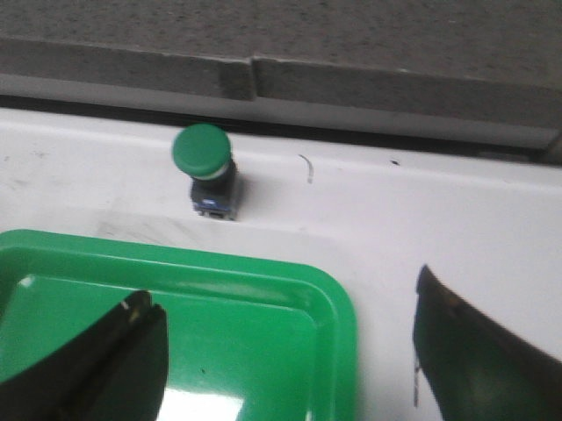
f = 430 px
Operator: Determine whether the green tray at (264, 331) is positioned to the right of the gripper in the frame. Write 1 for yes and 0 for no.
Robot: 0
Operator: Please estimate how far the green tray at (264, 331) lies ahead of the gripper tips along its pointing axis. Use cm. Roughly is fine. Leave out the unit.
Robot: 14
